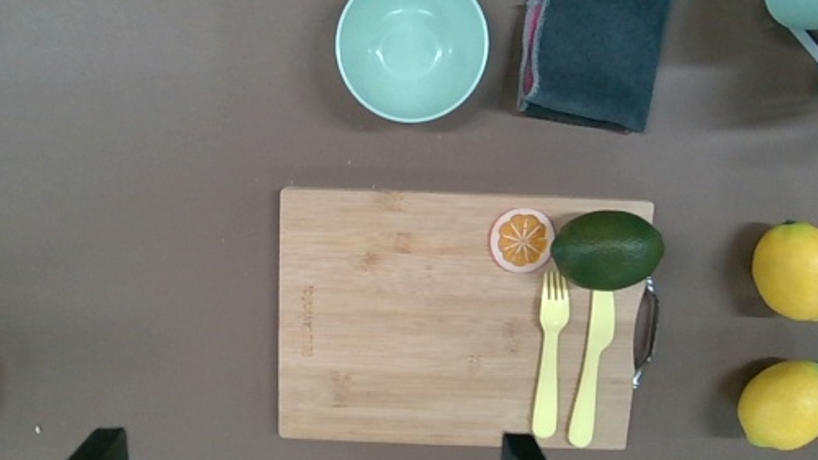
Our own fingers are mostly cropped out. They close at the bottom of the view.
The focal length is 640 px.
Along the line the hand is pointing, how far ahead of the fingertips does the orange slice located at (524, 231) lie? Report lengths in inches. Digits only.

15.4

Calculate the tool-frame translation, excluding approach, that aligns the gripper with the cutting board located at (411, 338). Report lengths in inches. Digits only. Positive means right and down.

(2.3, 3.9)

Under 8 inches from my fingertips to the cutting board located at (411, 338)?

No

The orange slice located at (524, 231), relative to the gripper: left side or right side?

right

